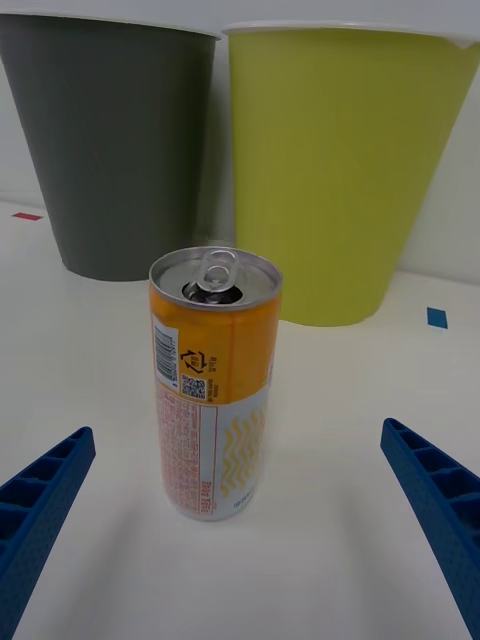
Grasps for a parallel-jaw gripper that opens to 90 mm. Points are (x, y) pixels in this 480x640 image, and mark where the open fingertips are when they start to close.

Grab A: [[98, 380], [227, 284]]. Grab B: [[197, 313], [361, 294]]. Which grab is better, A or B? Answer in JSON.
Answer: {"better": "A", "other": "finger_hits_object"}

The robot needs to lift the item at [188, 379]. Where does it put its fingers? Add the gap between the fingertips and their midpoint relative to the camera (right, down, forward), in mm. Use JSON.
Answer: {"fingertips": [[126, 333], [302, 340]], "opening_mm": 71, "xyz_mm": [-8, 6, 160]}

